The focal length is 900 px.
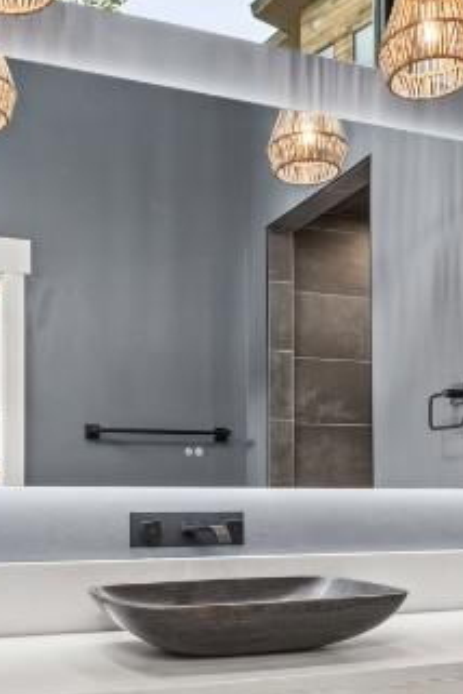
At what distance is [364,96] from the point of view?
234cm

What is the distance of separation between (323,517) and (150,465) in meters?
0.44

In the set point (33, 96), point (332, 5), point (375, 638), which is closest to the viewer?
point (375, 638)

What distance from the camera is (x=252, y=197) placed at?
7.02 feet

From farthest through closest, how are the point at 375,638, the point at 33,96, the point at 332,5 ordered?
the point at 332,5
the point at 33,96
the point at 375,638

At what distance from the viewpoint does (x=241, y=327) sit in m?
2.06

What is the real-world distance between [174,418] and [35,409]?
0.30 meters

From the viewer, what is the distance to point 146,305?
6.55 feet

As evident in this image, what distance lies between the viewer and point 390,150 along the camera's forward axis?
7.69 ft

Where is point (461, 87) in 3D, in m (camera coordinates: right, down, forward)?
(0.54, -0.60, 2.30)

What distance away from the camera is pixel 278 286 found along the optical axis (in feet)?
6.97

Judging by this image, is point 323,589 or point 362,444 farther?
point 362,444

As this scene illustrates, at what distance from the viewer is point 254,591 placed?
1.79 m

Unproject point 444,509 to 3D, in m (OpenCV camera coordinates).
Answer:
(0.52, 0.40, 2.23)

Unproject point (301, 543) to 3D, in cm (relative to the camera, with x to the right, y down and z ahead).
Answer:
(16, 45, 204)

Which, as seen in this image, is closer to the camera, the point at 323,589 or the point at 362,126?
the point at 323,589

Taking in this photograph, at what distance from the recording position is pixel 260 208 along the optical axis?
7.01ft

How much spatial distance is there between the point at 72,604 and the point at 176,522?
318mm

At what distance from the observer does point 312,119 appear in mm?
2266

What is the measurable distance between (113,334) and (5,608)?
24.8 inches

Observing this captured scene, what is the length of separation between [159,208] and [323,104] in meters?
0.52

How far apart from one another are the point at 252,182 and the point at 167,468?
2.25 ft

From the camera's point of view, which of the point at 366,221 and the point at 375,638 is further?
the point at 366,221
